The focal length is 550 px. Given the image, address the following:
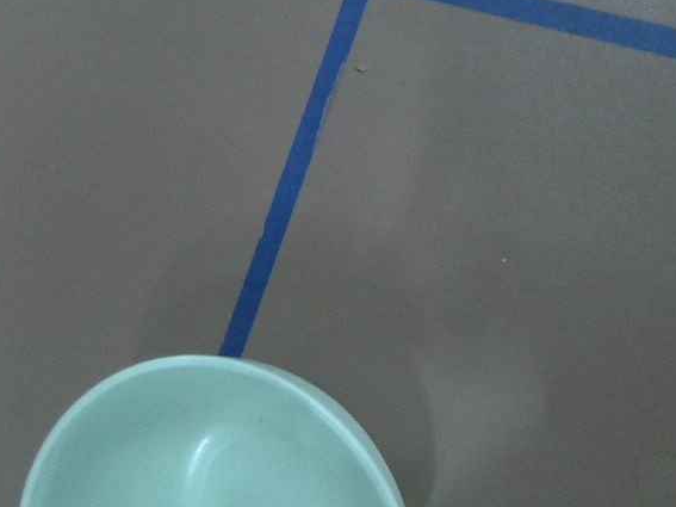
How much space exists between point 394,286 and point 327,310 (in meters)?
0.029

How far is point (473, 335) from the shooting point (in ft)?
0.670

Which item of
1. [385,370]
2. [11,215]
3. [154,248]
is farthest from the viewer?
[11,215]

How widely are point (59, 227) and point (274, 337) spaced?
0.115 m

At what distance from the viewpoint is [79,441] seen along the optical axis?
18.8 cm

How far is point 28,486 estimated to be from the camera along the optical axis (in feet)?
0.603

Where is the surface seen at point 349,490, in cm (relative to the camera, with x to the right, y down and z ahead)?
(0.4, 8.8, 20.6)

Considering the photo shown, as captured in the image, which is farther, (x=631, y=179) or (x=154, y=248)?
(x=154, y=248)

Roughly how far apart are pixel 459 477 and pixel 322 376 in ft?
0.208

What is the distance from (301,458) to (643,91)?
0.184m

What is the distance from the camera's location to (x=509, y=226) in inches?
7.92

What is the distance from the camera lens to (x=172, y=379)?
18.5 cm

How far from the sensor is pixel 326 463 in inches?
8.27

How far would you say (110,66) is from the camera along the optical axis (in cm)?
24.6

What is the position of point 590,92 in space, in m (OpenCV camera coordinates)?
(0.091, -0.058, 0.194)

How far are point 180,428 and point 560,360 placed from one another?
0.144m

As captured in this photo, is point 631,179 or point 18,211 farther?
point 18,211

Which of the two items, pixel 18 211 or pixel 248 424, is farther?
pixel 18 211

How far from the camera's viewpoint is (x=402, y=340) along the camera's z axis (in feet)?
0.693

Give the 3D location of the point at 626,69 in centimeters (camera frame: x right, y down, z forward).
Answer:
(10.2, -6.5, 19.1)

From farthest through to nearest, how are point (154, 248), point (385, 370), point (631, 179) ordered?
1. point (154, 248)
2. point (385, 370)
3. point (631, 179)

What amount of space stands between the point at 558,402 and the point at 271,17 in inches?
7.38

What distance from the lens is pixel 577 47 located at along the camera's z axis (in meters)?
0.195
